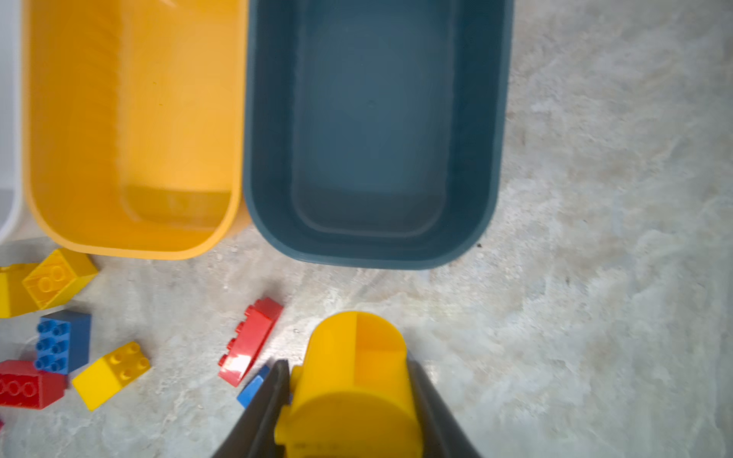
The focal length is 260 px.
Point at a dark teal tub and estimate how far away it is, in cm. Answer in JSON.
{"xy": [378, 80], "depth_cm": 22.2}
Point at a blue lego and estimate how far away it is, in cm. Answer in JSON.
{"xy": [65, 328], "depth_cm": 24.1}
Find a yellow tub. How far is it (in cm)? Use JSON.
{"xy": [133, 69], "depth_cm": 24.0}
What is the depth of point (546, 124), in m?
0.215
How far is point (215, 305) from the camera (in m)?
0.247
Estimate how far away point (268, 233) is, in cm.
16.9
